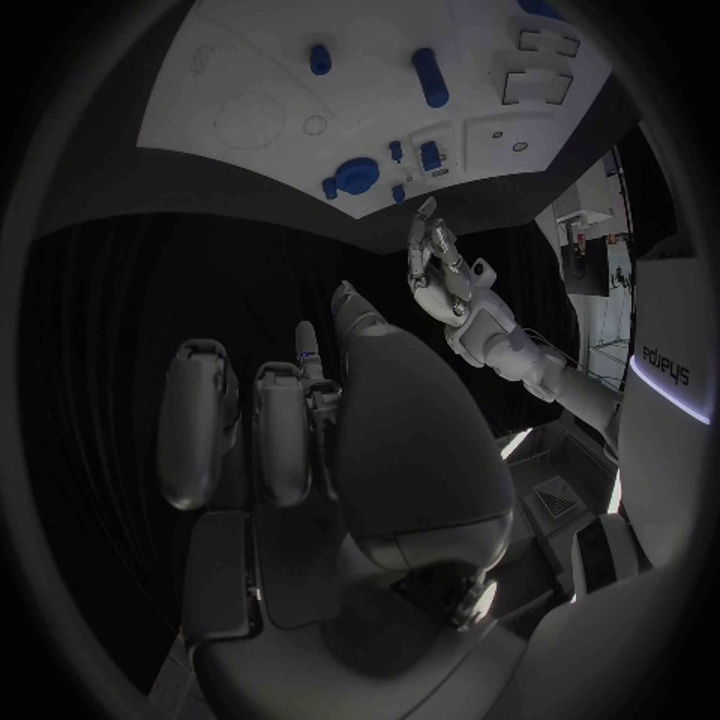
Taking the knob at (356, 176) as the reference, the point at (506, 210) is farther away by 17 cm.
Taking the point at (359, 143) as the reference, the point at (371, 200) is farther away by 16 cm.
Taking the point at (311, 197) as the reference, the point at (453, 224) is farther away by 23 cm.
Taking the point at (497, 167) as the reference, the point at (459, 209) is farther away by 19 cm.
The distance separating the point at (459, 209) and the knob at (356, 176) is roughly 34 cm.
